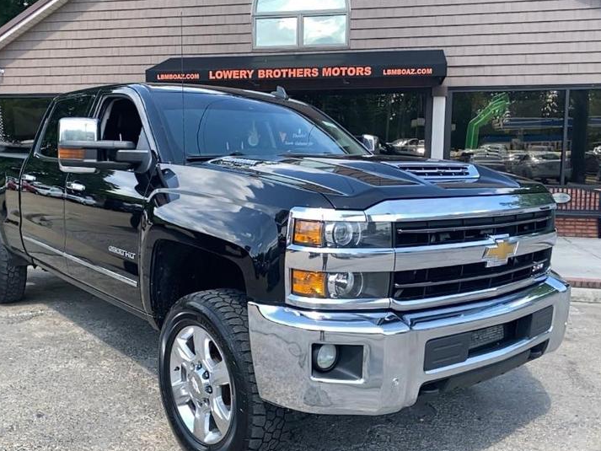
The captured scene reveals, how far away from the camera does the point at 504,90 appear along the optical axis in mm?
10765

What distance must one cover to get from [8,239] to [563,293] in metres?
4.45

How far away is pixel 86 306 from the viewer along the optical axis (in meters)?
5.81

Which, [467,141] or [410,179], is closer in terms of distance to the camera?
[410,179]

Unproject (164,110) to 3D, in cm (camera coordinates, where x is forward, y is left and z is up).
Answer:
(373, 82, 69)

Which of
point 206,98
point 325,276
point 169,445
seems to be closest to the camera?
point 325,276

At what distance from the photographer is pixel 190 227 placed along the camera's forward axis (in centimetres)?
299

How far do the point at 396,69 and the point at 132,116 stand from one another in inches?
280

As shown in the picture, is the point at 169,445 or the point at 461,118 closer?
the point at 169,445

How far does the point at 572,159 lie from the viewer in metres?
10.9

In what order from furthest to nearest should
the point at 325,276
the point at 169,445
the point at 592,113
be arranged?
the point at 592,113, the point at 169,445, the point at 325,276

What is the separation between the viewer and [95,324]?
526 cm

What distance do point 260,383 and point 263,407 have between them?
0.15 m

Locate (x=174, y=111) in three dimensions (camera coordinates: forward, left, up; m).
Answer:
(3.76, 0.77, 0.69)

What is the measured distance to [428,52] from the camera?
35.1 ft

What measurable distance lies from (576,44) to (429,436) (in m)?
9.04

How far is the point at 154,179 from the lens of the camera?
3393 millimetres

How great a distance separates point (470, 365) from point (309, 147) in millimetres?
1854

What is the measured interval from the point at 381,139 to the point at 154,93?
27.2 ft

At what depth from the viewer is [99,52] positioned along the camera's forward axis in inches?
468

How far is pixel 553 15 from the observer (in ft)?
34.4

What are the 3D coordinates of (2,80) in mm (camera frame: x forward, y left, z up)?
(12341, 6044, 2937)
